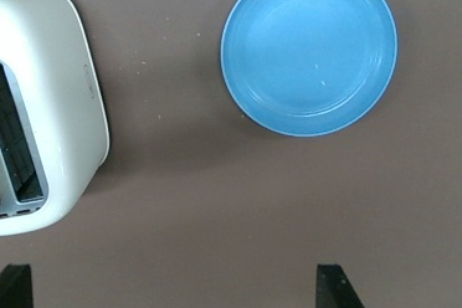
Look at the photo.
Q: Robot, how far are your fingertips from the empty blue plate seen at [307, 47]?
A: 42.5 centimeters
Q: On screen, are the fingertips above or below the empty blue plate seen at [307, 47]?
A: below
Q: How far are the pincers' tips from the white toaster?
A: 32.2 centimeters
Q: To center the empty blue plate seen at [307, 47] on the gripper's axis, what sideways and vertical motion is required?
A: right by 12.6 centimeters, up by 7.9 centimeters
